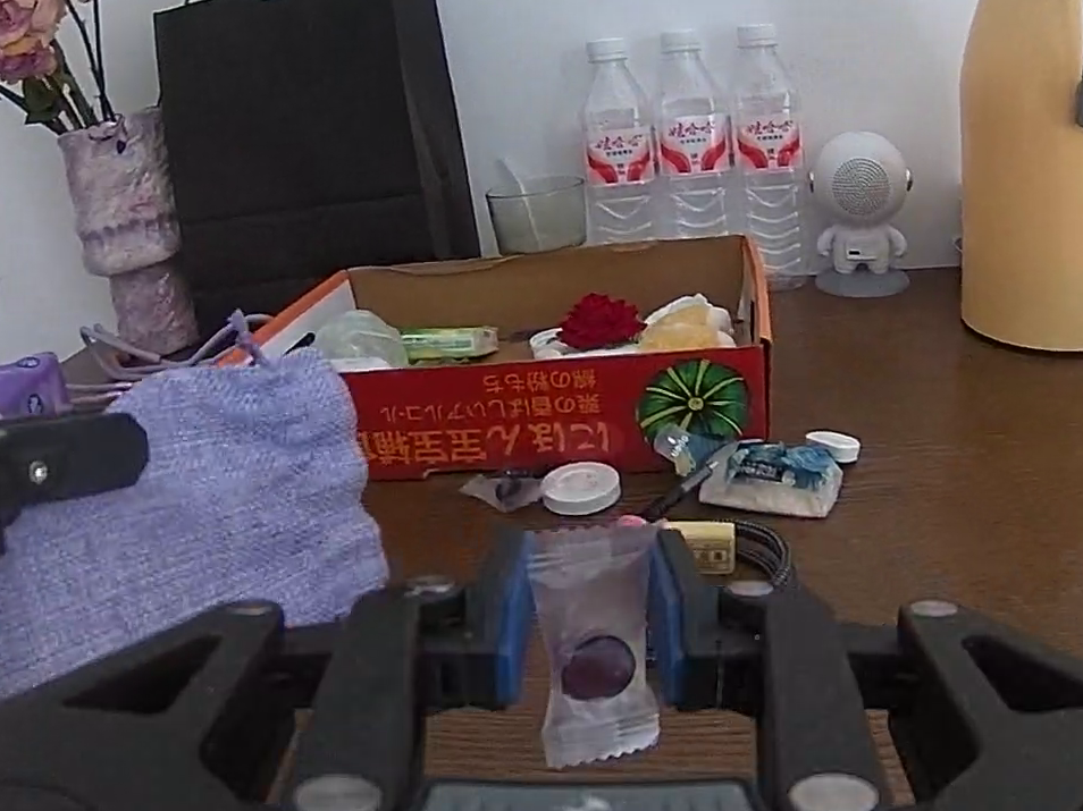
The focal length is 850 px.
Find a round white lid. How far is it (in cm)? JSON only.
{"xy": [584, 487], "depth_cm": 42.7}
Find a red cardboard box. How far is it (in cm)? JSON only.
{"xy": [508, 411], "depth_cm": 44.5}
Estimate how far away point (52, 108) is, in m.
0.671
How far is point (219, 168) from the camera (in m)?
0.682
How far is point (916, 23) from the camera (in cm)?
65.8
